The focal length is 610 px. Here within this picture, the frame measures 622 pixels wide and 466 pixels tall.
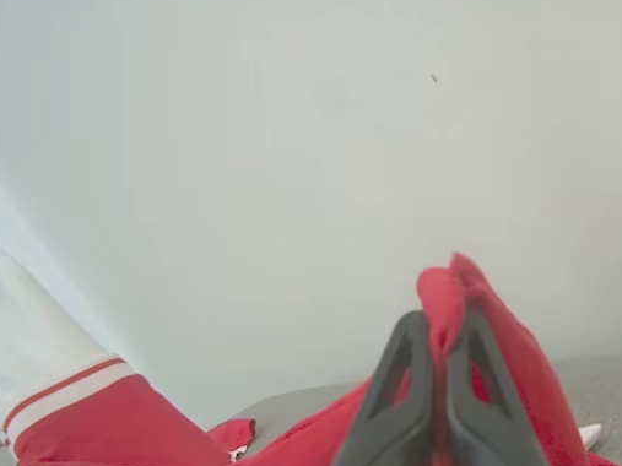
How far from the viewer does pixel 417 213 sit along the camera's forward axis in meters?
0.677

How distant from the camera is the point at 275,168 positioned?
31.49 inches

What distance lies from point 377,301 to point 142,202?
0.425 meters

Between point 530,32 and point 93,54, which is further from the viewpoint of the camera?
point 93,54

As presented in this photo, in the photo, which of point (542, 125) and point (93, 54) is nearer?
point (542, 125)

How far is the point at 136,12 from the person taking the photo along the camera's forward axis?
0.835 metres

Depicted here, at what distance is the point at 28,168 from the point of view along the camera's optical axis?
3.859 feet

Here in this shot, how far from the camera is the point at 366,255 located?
0.757 metres

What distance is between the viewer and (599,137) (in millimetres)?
503

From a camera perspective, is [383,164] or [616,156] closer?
[616,156]

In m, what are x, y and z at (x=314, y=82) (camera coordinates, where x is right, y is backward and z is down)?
(0.008, -0.700, -0.163)

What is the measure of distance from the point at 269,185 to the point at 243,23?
0.191 meters

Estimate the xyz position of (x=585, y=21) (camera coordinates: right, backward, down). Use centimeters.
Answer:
(22.3, -47.7, -17.7)

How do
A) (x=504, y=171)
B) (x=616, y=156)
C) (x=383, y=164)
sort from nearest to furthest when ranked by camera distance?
(x=616, y=156), (x=504, y=171), (x=383, y=164)

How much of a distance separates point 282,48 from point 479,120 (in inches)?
9.64

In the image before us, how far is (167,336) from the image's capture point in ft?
3.766

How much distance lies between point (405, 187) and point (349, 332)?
0.258 metres

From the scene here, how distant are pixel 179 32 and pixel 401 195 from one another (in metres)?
0.338

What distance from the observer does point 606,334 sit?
566mm

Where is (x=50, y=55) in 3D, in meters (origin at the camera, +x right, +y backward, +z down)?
(-0.354, -0.987, -0.244)

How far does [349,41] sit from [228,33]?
0.555 ft

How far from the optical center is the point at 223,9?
0.741 metres

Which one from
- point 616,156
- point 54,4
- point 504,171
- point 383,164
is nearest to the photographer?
point 616,156
